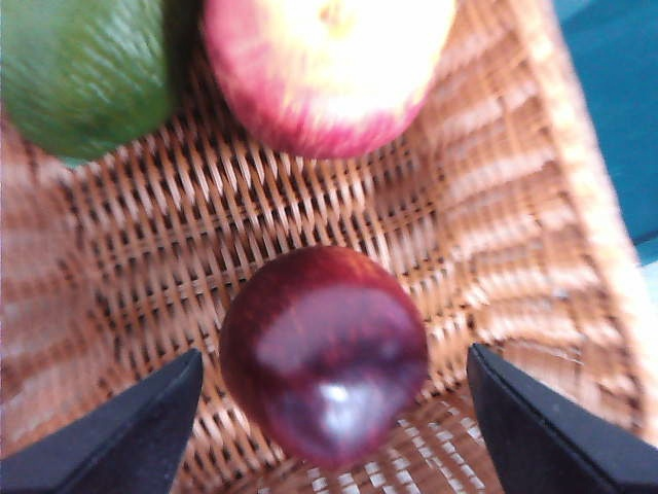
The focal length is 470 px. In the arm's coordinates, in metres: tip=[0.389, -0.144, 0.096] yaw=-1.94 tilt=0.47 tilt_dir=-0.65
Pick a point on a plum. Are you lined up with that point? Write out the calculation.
Plum: at (324, 353)
Going straight down, the gripper lands at: (340, 359)
Gap right in the image ~ -0.004 m
Gap up in the image ~ 0.003 m
Image right, in the arm's axes = (cos(yaw), sin(yaw)) = (cos(-1.94), sin(-1.94)) = (-0.361, -0.933)
Image up, in the arm's axes = (-sin(yaw), cos(yaw)) = (0.933, -0.361)
Move = gap right * image right + gap up * image up = -0.004 * (-0.361, -0.933) + 0.003 * (0.933, -0.361) = (0.004, 0.003) m
Goal = tip + move = (0.389, -0.144) + (0.004, 0.003) = (0.393, -0.141) m
Distance to move = sqrt(0.004**2 + 0.003**2) = 0.005 m
Lined up (within 0.02 m)? 0.005 < 0.02, so yes
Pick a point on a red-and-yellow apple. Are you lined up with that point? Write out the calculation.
Red-and-yellow apple: at (324, 67)
Going straight down, the gripper lands at: (340, 359)
Gap right in the image ~ -0.005 m
Gap up in the image ~ 0.075 m
Image right, in the arm's axes = (cos(yaw), sin(yaw)) = (cos(-1.94), sin(-1.94)) = (-0.361, -0.933)
Image up, in the arm's axes = (-sin(yaw), cos(yaw)) = (0.933, -0.361)
Move = gap right * image right + gap up * image up = -0.005 * (-0.361, -0.933) + 0.075 * (0.933, -0.361) = (0.072, -0.022) m
Goal = tip + move = (0.389, -0.144) + (0.072, -0.022) = (0.461, -0.166) m
Distance to move = sqrt(0.072**2 + (-0.022)**2) = 0.075 m
Lined up (within 0.02 m)? 0.075 >= 0.02, so no
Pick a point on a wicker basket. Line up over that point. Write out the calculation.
Wicker basket: at (494, 197)
Going straight down, the gripper lands at: (340, 359)
Gap right in the image ~ 0.060 m
Gap up in the image ~ 0.051 m
Image right, in the arm's axes = (cos(yaw), sin(yaw)) = (cos(-1.94), sin(-1.94)) = (-0.361, -0.933)
Image up, in the arm's axes = (-sin(yaw), cos(yaw)) = (0.933, -0.361)
Move = gap right * image right + gap up * image up = 0.060 * (-0.361, -0.933) + 0.051 * (0.933, -0.361) = (0.026, -0.074) m
Goal = tip + move = (0.389, -0.144) + (0.026, -0.074) = (0.415, -0.218) m
Distance to move = sqrt(0.026**2 + (-0.074)**2) = 0.078 m
Lined up to begin with (within 0.02 m)? 0.078 >= 0.02, so no
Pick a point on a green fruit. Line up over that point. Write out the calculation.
Green fruit: at (83, 72)
Going straight down, the gripper lands at: (340, 359)
Gap right in the image ~ -0.068 m
Gap up in the image ~ 0.078 m
Image right, in the arm's axes = (cos(yaw), sin(yaw)) = (cos(-1.94), sin(-1.94)) = (-0.361, -0.933)
Image up, in the arm's axes = (-sin(yaw), cos(yaw)) = (0.933, -0.361)
Move = gap right * image right + gap up * image up = -0.068 * (-0.361, -0.933) + 0.078 * (0.933, -0.361) = (0.097, 0.035) m
Goal = tip + move = (0.389, -0.144) + (0.097, 0.035) = (0.486, -0.109) m
Distance to move = sqrt(0.097**2 + 0.035**2) = 0.103 m
Lined up to begin with (within 0.02 m)? 0.103 >= 0.02, so no
